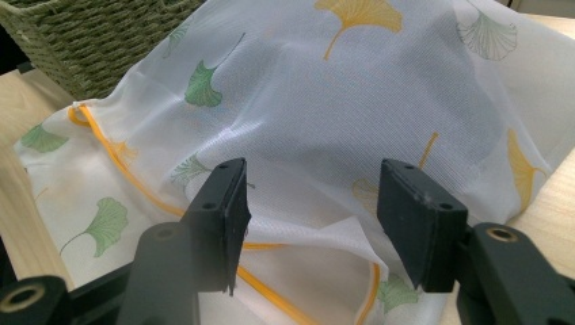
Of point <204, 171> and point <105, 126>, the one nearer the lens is point <204, 171>.
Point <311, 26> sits 7.1 inches from the camera.
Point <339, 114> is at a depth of 6.1 inches.
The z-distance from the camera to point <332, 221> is 6.3 inches.
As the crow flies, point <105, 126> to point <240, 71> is 6.3 inches.
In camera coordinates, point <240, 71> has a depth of 7.7 inches.
